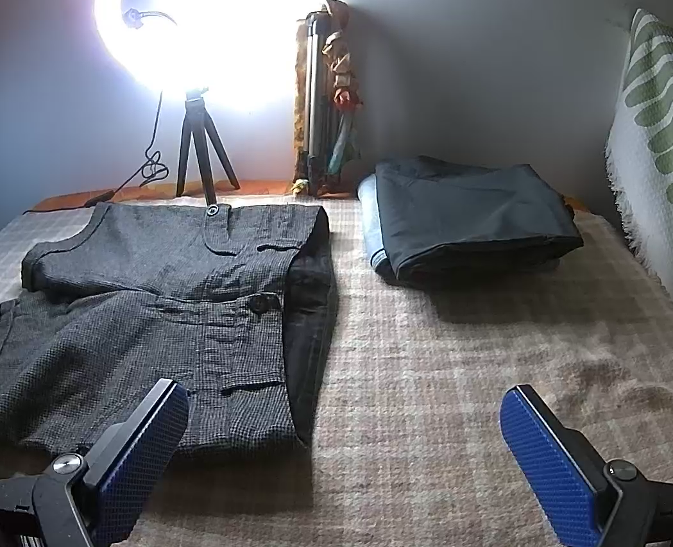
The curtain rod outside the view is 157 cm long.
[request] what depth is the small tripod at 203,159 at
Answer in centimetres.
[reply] 58.8
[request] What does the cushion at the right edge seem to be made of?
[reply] It seems to be made of woven fabric with a fringed edge.
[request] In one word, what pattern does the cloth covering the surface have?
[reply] Plaid
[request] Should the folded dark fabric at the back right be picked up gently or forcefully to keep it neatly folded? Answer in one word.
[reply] Gently
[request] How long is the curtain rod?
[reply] The curtain rod is 157 cm long.
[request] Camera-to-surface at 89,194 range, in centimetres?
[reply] 70.3
